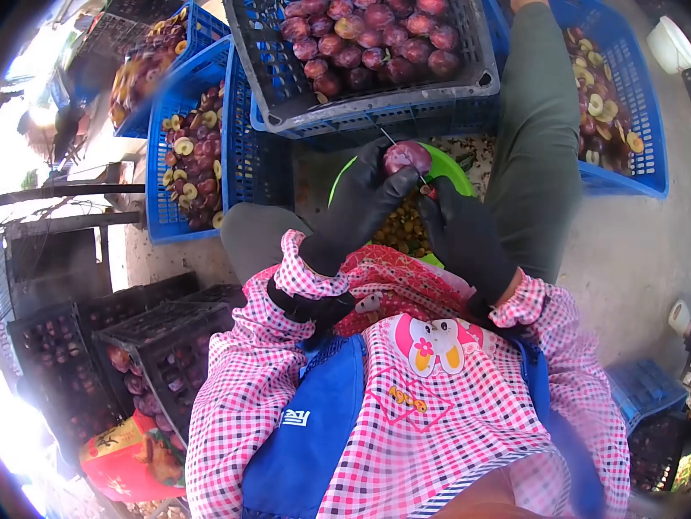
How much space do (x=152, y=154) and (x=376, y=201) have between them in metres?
0.784

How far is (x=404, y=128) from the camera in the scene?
1.817ft

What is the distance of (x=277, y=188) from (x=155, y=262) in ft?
2.825

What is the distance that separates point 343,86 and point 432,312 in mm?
453

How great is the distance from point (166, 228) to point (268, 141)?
1.353ft

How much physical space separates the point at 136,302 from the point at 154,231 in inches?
11.48

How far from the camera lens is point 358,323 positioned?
0.390 meters

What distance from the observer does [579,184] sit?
233 mm

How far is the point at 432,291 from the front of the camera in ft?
1.148

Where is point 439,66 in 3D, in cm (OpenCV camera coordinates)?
(16.1, -35.2, 36.3)

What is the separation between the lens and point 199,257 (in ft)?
3.167

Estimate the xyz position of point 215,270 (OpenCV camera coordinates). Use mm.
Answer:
(-513, 38, 954)

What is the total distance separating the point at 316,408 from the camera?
0.200 meters

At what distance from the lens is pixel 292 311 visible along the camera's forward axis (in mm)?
309

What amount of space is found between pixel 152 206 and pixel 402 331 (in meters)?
0.783

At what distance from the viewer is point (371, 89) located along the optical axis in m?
0.441

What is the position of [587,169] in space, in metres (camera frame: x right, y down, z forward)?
(0.492, -0.194, 0.350)

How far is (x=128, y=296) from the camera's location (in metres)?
0.697
